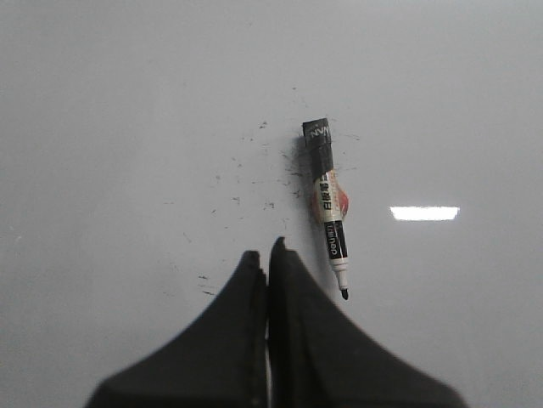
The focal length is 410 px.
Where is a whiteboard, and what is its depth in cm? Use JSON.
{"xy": [128, 101], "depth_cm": 36.2}
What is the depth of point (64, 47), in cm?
37.1
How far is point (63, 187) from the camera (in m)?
0.36
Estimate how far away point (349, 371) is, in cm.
6.5
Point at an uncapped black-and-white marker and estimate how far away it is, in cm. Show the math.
Pixel: (327, 209)
Opposite edges: (317, 213), (348, 205)
Apparent span = √((348 - 317)² + (213 - 205)²) = 32 px
True span ≈ 2.7 cm
Depth = focal length · true span / apparent span = 410 · 2.7 / 32 = 34.6 cm
